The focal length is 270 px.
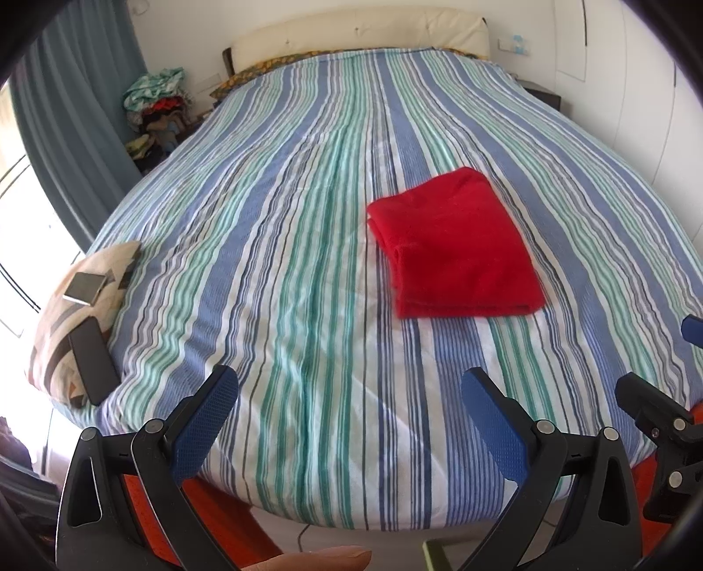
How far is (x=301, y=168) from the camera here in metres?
0.532

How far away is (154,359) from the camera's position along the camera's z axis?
29.5 centimetres

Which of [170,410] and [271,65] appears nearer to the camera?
[170,410]

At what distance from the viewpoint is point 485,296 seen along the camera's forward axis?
258 mm

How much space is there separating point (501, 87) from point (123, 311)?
1.592 meters

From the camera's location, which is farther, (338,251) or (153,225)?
(153,225)

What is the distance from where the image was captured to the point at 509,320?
261 mm

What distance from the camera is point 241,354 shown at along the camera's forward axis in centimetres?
28.7

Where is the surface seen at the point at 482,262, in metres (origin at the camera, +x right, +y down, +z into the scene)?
(0.145, -0.031, 0.270)

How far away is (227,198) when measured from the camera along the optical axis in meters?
0.522

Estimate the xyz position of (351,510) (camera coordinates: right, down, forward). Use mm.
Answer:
(2, 187, 176)

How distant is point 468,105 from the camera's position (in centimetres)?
72.0

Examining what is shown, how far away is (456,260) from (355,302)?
0.400 feet

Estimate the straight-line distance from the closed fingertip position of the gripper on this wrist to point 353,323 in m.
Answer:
0.158

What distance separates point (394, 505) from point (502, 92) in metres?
1.413

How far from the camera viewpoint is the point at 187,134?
1.477 metres

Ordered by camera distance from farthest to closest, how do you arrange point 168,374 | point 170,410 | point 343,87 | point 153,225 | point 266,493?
point 343,87 > point 153,225 > point 168,374 > point 170,410 > point 266,493

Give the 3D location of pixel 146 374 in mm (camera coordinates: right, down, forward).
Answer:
(-268, 110, 273)

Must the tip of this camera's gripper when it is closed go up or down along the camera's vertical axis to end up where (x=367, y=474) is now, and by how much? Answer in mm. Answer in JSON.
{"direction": "down", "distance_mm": 120}

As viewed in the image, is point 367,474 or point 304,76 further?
point 304,76

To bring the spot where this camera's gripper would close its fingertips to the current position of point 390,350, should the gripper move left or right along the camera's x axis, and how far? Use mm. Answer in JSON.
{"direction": "right", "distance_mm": 41}

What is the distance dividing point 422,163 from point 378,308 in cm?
33.4

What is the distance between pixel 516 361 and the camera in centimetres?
23.0

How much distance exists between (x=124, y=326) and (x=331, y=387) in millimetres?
394

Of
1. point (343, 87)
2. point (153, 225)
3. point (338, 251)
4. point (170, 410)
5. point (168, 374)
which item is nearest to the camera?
point (170, 410)

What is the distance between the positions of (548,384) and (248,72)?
1902 mm

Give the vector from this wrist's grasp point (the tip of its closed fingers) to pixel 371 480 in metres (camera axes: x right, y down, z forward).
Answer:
(0.019, 0.124, 0.057)
